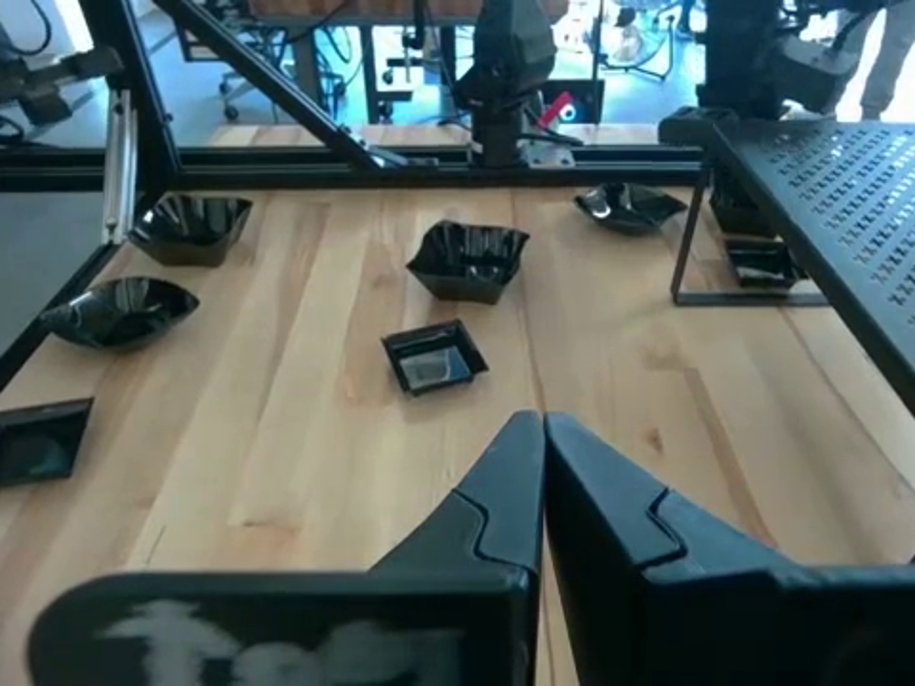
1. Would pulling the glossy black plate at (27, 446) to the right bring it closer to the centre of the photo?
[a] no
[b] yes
[b]
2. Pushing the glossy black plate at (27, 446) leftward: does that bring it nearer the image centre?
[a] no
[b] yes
[a]
